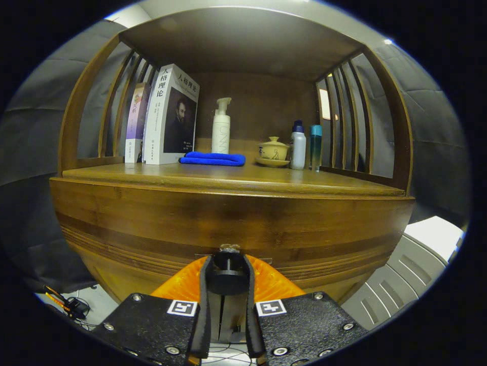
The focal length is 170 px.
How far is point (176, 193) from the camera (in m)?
0.16
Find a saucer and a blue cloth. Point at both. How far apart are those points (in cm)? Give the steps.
Saucer: pixel (273, 163), depth ≈ 36.8 cm
Blue cloth: pixel (194, 158), depth ≈ 34.9 cm
Offset in the image plane ≈ 17.8 cm
Depth offset = 36.8 - 34.9 = 1.9 cm
Straight-line distance = sqrt(offset in the image plane^2 + depth offset^2) = sqrt(17.8^2 + 1.9^2) = 17.9 cm
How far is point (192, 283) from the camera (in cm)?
9.8
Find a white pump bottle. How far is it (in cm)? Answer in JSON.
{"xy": [221, 118], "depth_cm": 36.9}
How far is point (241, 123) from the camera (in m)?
0.46
